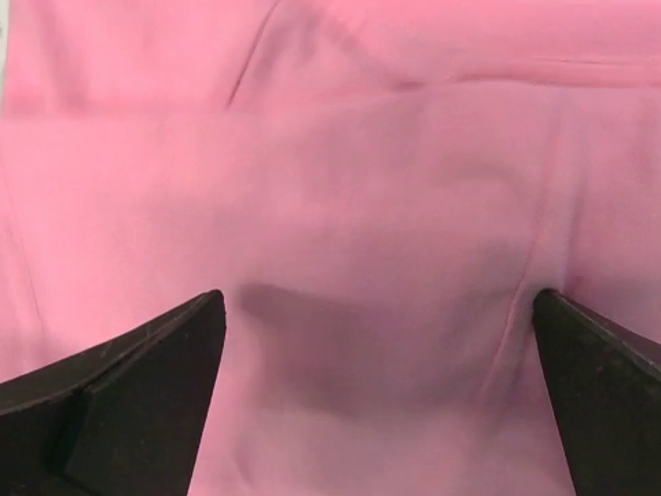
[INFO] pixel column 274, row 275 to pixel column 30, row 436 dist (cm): 9.8
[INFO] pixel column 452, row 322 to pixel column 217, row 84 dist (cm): 9.8
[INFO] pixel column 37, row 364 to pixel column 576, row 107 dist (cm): 19.9
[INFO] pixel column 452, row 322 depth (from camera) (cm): 14.8
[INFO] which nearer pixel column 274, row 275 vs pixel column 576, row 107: pixel column 576, row 107
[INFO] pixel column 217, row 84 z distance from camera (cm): 16.4
